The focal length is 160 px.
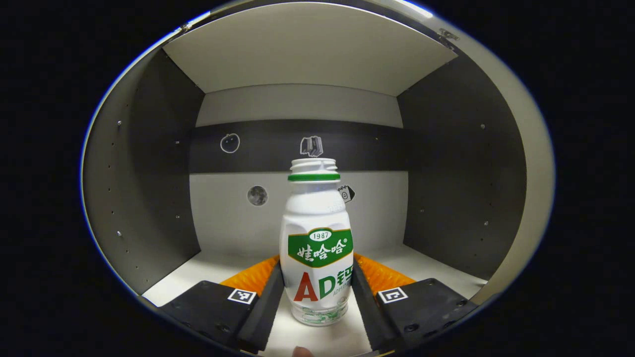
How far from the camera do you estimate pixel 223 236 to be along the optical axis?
29.4cm

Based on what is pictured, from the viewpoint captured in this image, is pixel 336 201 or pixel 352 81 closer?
pixel 336 201

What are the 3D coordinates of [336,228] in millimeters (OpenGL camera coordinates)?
(13, -35, -98)

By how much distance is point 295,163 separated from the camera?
0.11m

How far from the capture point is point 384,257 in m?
0.30

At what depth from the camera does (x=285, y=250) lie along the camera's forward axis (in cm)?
10.0

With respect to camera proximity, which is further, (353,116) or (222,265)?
(353,116)

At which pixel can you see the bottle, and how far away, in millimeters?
[318, 248], 92 millimeters

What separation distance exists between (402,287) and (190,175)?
0.39m

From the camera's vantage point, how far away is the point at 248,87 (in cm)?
28.2

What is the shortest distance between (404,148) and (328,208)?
0.35 m

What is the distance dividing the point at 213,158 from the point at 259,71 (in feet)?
0.74

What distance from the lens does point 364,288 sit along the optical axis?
7.8 cm

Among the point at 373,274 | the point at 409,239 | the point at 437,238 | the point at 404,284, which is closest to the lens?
the point at 404,284

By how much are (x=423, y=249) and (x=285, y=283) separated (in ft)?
1.08

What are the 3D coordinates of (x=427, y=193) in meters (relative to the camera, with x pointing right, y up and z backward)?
(0.244, -0.031, -0.285)

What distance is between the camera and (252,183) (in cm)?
30.4

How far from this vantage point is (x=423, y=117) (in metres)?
0.28
